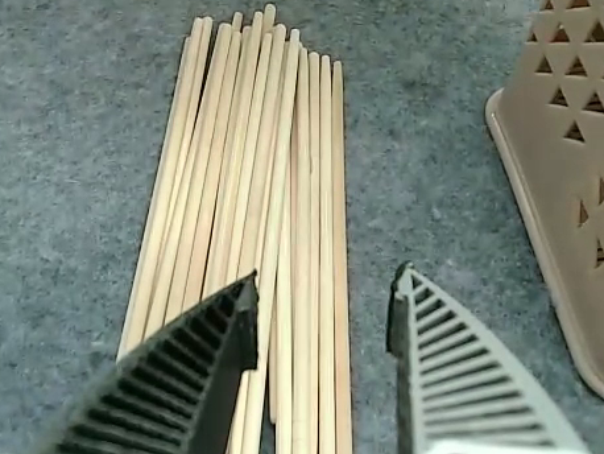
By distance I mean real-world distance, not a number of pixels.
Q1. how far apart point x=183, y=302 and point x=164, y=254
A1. It's about 0.8 inches.

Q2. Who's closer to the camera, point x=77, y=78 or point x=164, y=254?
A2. Point x=164, y=254 is in front.

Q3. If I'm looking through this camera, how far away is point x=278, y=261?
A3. Somewhere near 9.0 inches.

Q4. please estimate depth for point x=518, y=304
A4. Around 9.0 inches.

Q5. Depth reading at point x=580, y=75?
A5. It's roughly 8.0 inches from the lens.

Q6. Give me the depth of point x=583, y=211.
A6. That's 8.3 inches.

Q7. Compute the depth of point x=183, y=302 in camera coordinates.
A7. Close to 8.6 inches.

